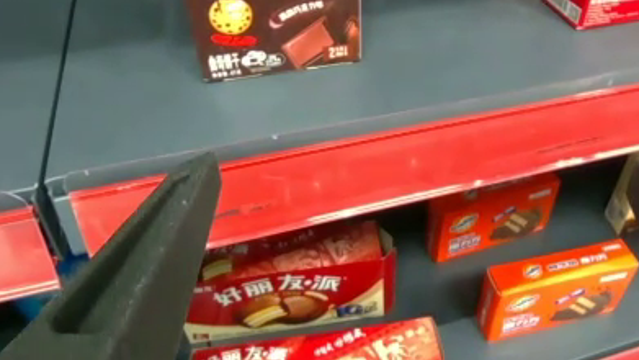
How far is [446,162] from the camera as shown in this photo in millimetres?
291

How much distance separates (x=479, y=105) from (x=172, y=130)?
0.164 m

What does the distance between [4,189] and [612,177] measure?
79.5 cm

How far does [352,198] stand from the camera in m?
0.288

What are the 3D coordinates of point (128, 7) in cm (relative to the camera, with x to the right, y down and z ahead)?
(-13.0, -11.9, 38.8)

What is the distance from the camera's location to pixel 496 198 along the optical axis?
653 mm

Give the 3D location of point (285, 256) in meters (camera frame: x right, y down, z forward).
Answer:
(-0.037, 0.085, 0.605)

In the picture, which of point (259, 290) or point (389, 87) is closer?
point (389, 87)

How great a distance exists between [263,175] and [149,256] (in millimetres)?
182

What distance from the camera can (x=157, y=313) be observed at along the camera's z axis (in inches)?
3.64

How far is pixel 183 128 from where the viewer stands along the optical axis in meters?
0.286

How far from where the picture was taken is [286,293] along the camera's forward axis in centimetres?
61.7

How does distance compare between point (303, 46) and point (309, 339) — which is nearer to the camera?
point (303, 46)

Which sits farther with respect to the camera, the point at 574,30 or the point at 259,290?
the point at 259,290

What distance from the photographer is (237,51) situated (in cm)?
30.1

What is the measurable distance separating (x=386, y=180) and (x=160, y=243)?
202mm

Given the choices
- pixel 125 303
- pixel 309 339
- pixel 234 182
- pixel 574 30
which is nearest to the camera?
pixel 125 303

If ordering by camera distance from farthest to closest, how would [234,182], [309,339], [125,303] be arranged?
[309,339], [234,182], [125,303]

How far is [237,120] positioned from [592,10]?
235 millimetres

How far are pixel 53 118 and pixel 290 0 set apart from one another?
0.455 ft

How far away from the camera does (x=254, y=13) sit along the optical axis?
0.944 ft

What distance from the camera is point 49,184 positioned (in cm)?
26.4

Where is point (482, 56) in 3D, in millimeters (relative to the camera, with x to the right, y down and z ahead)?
(101, -76, 320)
